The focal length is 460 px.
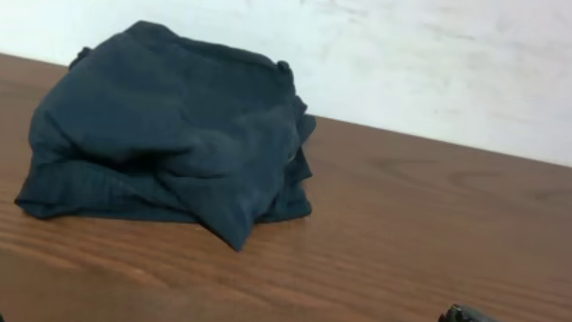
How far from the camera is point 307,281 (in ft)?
1.14

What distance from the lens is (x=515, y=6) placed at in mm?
569

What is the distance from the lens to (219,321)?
295mm

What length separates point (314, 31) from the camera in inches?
22.54

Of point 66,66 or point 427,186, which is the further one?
point 66,66

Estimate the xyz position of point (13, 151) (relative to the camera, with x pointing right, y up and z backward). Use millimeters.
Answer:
(-252, 9, -392)

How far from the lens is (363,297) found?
0.35m

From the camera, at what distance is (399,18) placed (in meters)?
0.57

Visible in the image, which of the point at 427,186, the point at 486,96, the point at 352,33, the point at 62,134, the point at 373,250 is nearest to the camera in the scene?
the point at 62,134

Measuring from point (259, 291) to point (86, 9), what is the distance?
1.391 ft

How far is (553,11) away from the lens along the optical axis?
1.886 feet

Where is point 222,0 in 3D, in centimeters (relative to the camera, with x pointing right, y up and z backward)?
(-7.7, 19.3, -54.8)

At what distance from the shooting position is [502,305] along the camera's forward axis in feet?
1.26

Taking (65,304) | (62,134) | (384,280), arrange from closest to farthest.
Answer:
1. (65,304)
2. (62,134)
3. (384,280)

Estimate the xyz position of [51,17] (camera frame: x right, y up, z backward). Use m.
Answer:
(-0.297, 0.183, -0.545)

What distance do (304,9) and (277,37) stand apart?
4.6 cm

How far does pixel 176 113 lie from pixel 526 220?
15.40 inches

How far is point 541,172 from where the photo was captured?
644mm

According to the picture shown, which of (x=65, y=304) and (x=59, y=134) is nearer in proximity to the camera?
(x=65, y=304)

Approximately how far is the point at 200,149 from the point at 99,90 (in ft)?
0.32

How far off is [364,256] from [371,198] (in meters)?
0.09

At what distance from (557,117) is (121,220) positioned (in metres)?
0.57

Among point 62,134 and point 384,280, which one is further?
point 384,280
